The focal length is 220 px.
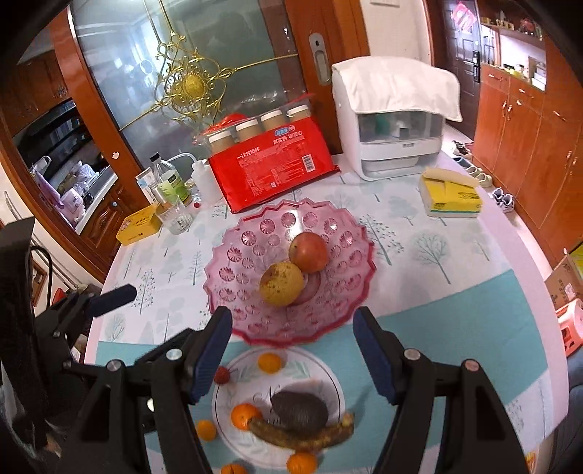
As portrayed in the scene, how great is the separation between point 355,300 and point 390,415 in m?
0.18

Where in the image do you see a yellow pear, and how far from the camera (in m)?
(281,284), 0.326 m

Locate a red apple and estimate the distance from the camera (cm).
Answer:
(309, 252), 35.6 cm

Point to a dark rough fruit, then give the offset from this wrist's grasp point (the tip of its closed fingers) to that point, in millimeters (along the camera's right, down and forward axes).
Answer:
[300, 407], offset (8, 157, 97)

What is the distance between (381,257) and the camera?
38.1cm

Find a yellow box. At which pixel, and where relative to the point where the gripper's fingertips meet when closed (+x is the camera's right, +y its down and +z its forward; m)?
(139, 224), offset (-0.481, -0.119, 0.445)

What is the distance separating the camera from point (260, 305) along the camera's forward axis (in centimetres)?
36.0

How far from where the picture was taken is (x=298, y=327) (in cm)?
29.8

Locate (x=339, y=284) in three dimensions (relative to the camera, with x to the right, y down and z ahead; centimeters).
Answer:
(7.4, 5.3, 34.2)

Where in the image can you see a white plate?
(233, 449)

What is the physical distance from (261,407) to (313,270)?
23.7 cm

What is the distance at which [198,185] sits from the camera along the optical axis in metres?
0.56

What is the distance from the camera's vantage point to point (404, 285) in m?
0.34

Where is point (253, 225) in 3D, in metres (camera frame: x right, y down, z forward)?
(-0.076, -0.050, 0.427)

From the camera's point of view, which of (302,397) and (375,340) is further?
(302,397)

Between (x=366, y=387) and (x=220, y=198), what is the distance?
1.922 ft

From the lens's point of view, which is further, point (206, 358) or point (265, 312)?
point (265, 312)

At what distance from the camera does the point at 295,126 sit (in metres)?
0.46

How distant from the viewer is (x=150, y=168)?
2.007 feet

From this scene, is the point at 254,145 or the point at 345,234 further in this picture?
the point at 254,145

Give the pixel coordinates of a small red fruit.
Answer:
[221,375]

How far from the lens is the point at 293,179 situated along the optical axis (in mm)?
517

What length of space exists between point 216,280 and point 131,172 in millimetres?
598
